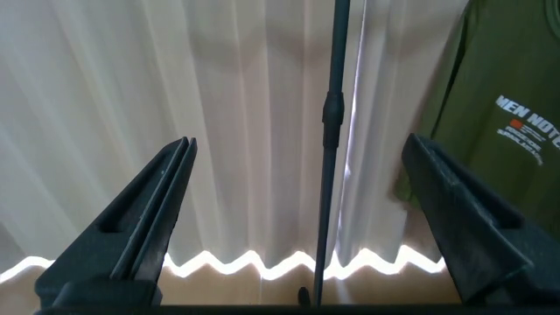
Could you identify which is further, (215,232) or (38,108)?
(215,232)

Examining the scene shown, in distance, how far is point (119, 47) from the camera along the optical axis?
2.038 ft

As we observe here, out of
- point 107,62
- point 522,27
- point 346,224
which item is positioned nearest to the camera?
point 522,27

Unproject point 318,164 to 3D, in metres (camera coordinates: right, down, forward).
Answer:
(0.112, 0.013, 0.798)

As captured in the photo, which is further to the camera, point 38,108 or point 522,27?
point 38,108

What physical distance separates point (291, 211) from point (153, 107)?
19.84 inches

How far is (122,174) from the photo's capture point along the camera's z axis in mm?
825

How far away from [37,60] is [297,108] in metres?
0.610

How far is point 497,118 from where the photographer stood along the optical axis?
45.3 cm

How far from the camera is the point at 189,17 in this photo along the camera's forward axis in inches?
23.08

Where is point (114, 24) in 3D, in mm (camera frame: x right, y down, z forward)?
(-349, -287, 594)

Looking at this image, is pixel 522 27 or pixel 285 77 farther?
pixel 285 77

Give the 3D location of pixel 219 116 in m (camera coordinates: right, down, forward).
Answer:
(-0.151, -0.108, 0.721)

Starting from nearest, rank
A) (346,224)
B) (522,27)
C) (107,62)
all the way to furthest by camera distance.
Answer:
1. (522,27)
2. (107,62)
3. (346,224)

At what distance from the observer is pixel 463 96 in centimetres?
47.2

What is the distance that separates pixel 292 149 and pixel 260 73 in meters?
0.221

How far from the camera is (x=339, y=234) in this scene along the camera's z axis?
931 millimetres

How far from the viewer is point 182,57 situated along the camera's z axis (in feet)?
2.080

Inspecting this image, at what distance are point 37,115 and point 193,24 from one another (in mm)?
487

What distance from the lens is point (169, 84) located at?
671 millimetres

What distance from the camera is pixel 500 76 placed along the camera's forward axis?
42.7cm

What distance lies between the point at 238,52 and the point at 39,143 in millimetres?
613
